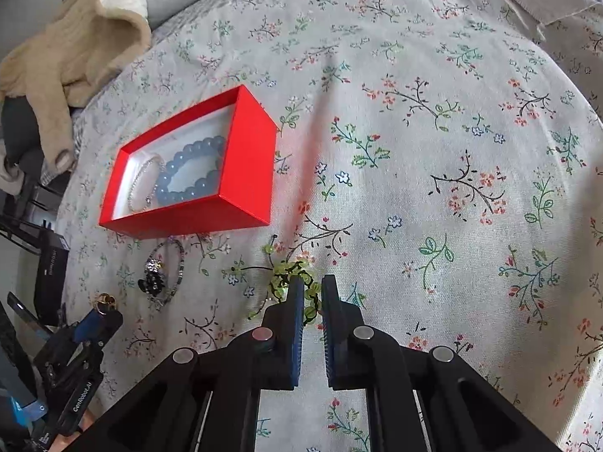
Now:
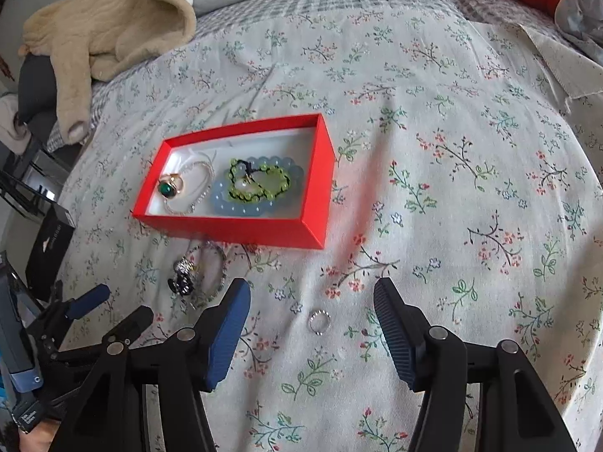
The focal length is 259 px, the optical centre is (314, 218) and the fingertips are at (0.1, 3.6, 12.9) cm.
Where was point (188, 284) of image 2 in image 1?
[157, 283]
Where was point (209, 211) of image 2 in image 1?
[155, 205]
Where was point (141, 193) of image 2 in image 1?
[105, 202]
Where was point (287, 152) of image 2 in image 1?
[219, 131]
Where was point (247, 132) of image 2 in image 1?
[185, 122]
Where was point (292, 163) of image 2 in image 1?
[222, 140]
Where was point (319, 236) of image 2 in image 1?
[257, 210]
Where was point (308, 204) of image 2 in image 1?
[227, 176]
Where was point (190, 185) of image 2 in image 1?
[146, 186]
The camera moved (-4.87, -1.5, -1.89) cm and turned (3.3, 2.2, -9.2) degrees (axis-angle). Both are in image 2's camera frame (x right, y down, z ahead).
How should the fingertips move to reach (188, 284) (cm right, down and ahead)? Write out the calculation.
In image 1: (157, 283)
Lens distortion: too large to triangulate
Depth by eye: about 22.0 cm
Right of the camera: about -12.0 cm
Down from the camera: about 6.3 cm
From the fingertips = (right, down, depth) - fingertips = (-12.0, 6.3, 22.0) - (0.1, 3.6, 12.9) = (-12.1, 2.7, 9.1) cm
Between the fingers? no
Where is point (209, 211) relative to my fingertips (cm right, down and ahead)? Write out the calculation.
In image 1: (155, 205)
Lens distortion: too large to triangulate
Depth by eye: about 20.4 cm
Right of the camera: about -8.8 cm
Down from the camera: about -0.6 cm
From the fingertips = (right, down, depth) - fingertips = (-8.8, -0.6, 20.4) - (0.1, 3.6, 12.9) = (-8.9, -4.2, 7.5) cm
Between the fingers? no
